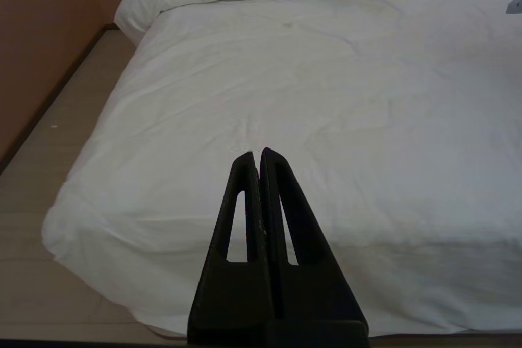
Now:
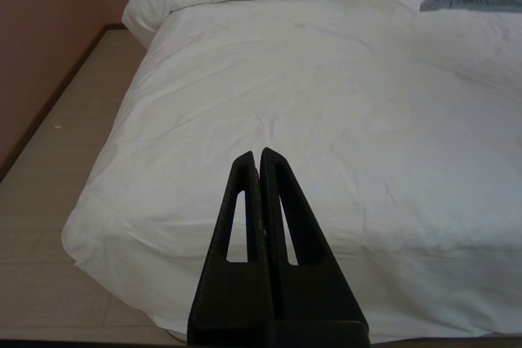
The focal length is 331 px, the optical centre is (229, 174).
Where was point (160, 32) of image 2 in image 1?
[150, 32]
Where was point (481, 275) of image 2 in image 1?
[452, 272]
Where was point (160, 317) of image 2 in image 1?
[140, 312]
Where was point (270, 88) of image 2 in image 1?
[252, 86]
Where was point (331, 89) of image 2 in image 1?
[312, 87]
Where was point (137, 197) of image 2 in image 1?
[113, 194]
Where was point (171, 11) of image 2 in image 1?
[161, 12]
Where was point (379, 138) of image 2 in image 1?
[355, 136]
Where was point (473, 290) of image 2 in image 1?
[445, 287]
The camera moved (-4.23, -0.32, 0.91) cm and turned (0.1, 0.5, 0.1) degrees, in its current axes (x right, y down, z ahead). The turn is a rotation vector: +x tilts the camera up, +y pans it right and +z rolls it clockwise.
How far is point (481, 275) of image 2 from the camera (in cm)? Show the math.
In image 1: (452, 272)
Lens distortion: too large to triangulate
Estimated depth: about 47.1 cm
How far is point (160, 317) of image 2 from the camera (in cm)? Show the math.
In image 1: (140, 312)
Lens distortion: small
Corrected for the turn = (140, 312) rotated by (-0.1, -0.5, -0.1) degrees = (137, 313)
Disparity in x = 137 - 160 = -23 px
Pixels from centre = 137 - 229 = -92 px
Depth = (focal length * move right - pixels from centre * move ahead) / disparity = (331 * (-4.23) - (-92) * 0.91) / (-23) = (-1400.13 - (-83.72)) / (-23) = -1316.41 / (-23) = 57.2 cm
